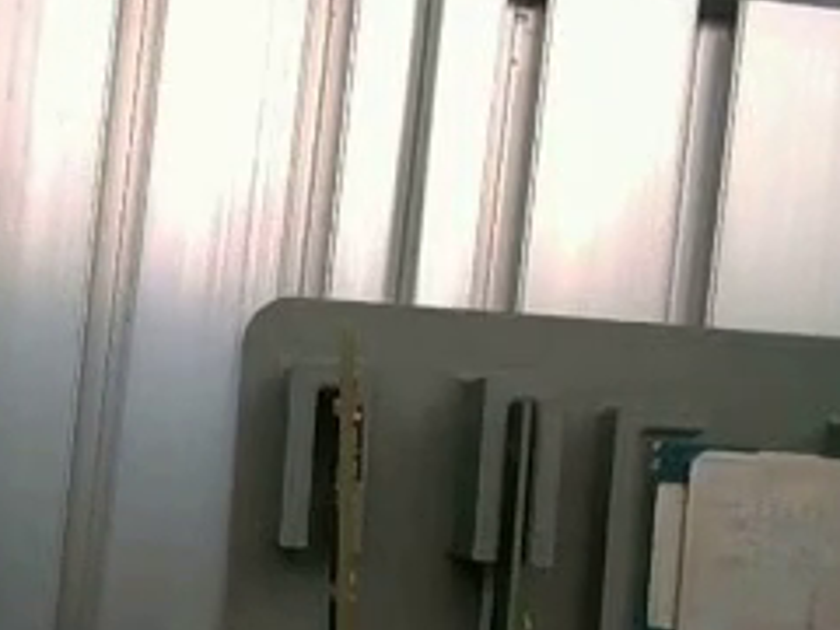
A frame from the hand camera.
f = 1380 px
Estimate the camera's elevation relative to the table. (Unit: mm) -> 286 mm.
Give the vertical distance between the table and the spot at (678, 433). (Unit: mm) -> 18 mm.
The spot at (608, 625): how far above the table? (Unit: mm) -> 17 mm.
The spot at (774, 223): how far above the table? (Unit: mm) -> 0 mm.
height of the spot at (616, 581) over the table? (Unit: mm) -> 17 mm.
